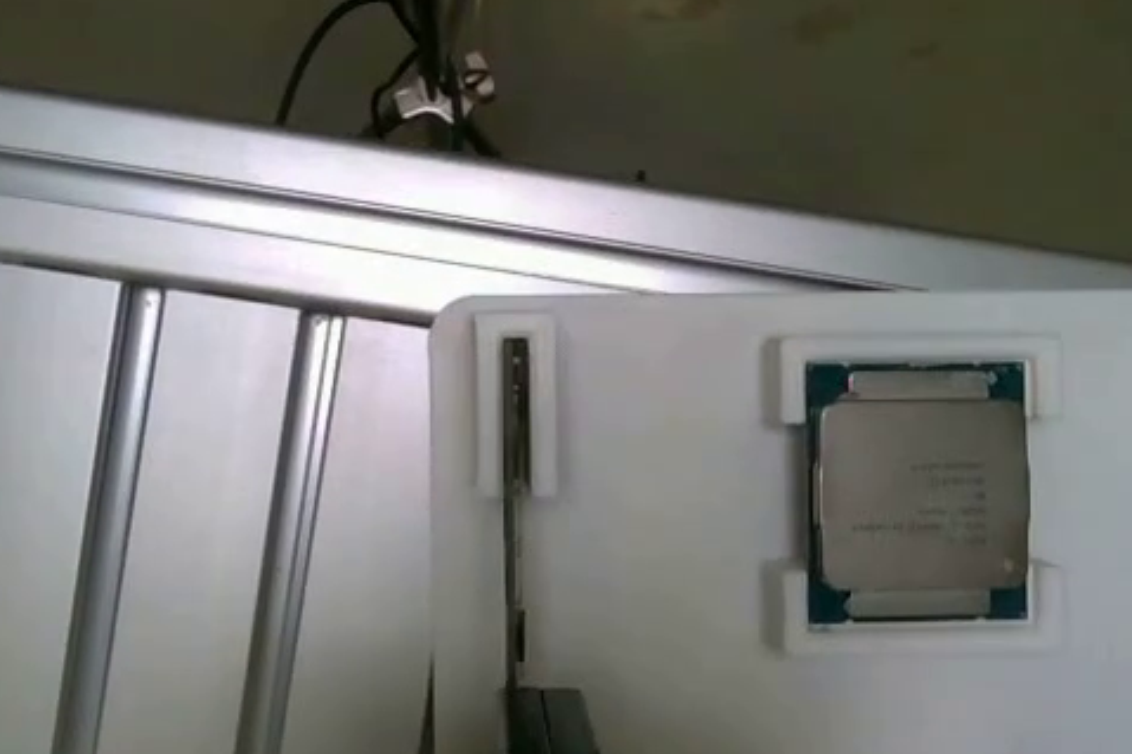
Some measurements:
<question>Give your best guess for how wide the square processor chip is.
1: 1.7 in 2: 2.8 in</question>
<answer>1</answer>
